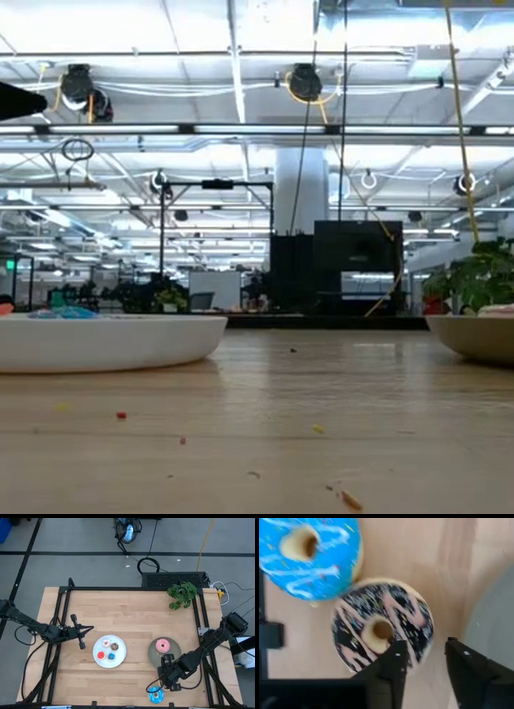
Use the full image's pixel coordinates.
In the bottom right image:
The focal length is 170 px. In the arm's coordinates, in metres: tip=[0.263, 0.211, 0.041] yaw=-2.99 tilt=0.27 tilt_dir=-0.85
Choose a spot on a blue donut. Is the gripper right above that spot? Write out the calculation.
Blue donut: pixel (330, 552)
Spot straight below the gripper: (427, 636)
Error right in the image ≈ -0.070 m
Error up in the image ≈ 0.060 m
Image right, in the arm's axes = (cos(yaw), sin(yaw)) = (cos(-2.99), sin(-2.99)) = (-0.989, -0.151)
Image up, in the arm's axes = (-sin(yaw), cos(yaw)) = (0.151, -0.989)
Move = error right · image right + error up · image up = -0.070 · (-0.989, -0.151) + 0.060 · (0.151, -0.989) = (0.078, -0.049) m
New position = tip + move = (0.263, 0.211) + (0.078, -0.049) = (0.341, 0.162) m
Distance to move = √(0.078² + (-0.049)²) = 0.092 m
Lined up (within 0.02 m)? 0.092 ≥ 0.02, so no
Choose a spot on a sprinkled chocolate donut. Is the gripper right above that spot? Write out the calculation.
Sprinkled chocolate donut: pixel (353, 632)
Spot straight below the gripper: (427, 636)
Error right in the image ≈ -0.056 m
Error up in the image ≈ 0.000 m
Image right, in the arm's axes = (cos(yaw), sin(yaw)) = (cos(-2.99), sin(-2.99)) = (-0.989, -0.151)
Image up, in the arm's axes = (-sin(yaw), cos(yaw)) = (0.151, -0.989)
Move = error right · image right + error up · image up = -0.056 · (-0.989, -0.151) + 0.000 · (0.151, -0.989) = (0.055, 0.008) m
New position = tip + move = (0.263, 0.211) + (0.055, 0.008) = (0.318, 0.219) m
Distance to move = √(0.055² + 0.008²) = 0.056 m
Lined up (within 0.02 m)? 0.056 ≥ 0.02, so no
